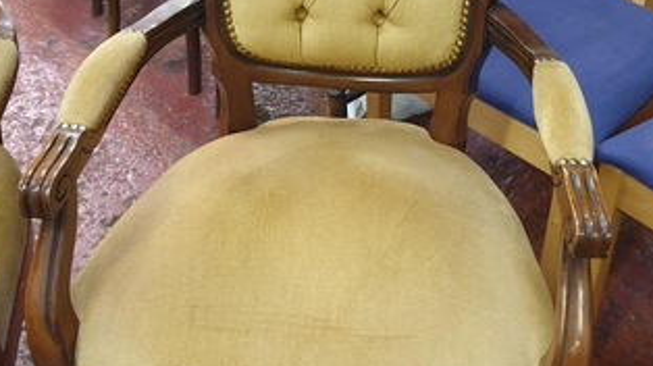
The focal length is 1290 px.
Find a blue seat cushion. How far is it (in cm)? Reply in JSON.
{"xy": [589, 48], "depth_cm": 187.8}
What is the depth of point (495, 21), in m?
1.645
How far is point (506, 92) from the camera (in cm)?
182.2
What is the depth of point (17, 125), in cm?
251.2
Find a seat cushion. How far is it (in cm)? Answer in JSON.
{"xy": [319, 285], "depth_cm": 148.2}
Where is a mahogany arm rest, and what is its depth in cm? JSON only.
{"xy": [558, 132], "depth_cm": 148.3}
